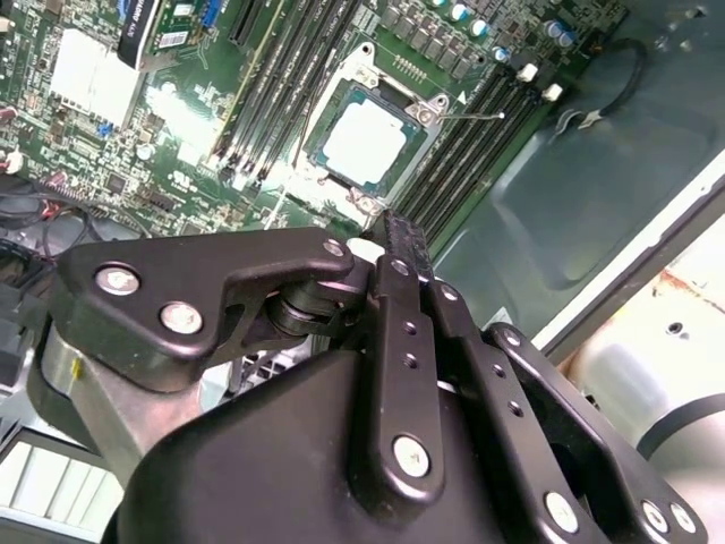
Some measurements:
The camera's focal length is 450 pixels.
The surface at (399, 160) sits 30.0 cm from the camera.
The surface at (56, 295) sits 7.1 cm from the camera.
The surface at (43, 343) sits 7.9 cm from the camera.
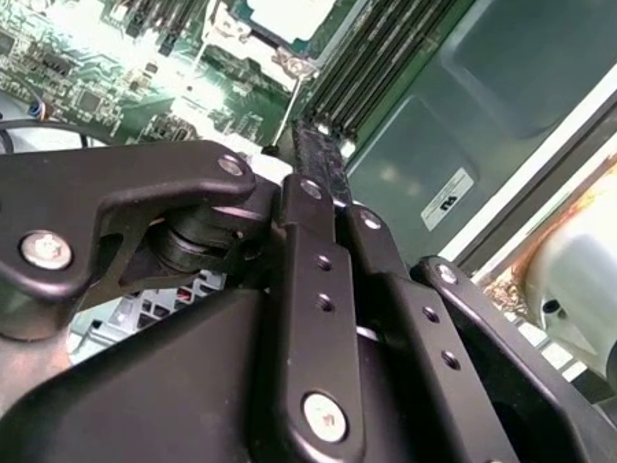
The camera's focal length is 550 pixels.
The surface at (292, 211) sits 11.7 cm from the camera.
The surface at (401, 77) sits 33.4 cm from the camera.
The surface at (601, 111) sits 19.4 cm from the camera.
